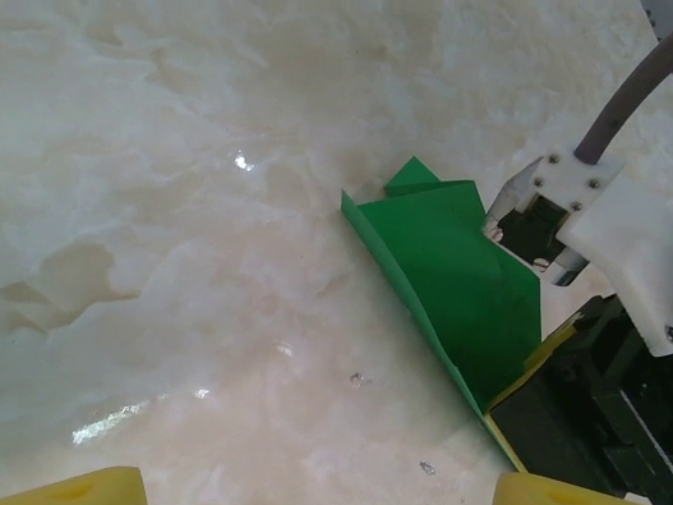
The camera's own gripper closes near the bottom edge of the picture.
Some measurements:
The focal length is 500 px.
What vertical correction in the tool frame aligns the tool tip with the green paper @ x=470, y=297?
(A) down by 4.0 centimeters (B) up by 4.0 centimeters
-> (A) down by 4.0 centimeters
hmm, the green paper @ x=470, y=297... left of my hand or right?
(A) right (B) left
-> (A) right
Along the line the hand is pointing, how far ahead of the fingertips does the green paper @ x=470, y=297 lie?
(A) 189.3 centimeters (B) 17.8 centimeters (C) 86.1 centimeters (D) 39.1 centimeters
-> (B) 17.8 centimeters
